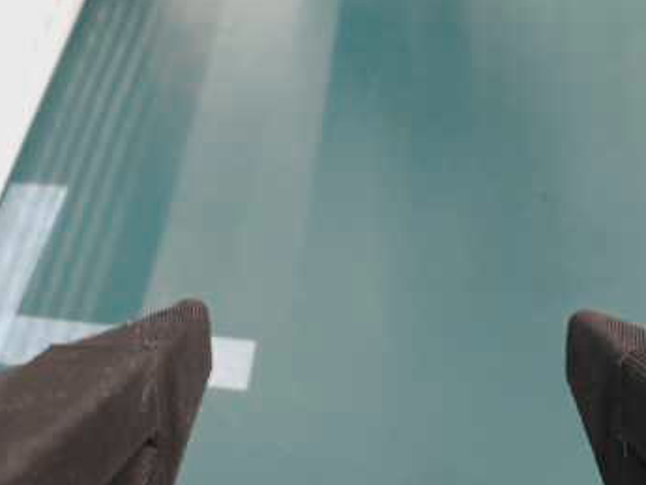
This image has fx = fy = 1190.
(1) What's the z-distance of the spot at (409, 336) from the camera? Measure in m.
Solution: 0.341
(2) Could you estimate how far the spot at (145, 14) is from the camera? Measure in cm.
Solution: 44.9
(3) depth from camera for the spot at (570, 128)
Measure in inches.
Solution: 16.2
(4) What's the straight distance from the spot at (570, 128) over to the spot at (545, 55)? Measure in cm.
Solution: 4.2
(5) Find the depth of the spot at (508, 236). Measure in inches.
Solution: 14.6
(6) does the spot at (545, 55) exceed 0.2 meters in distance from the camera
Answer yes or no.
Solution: Yes
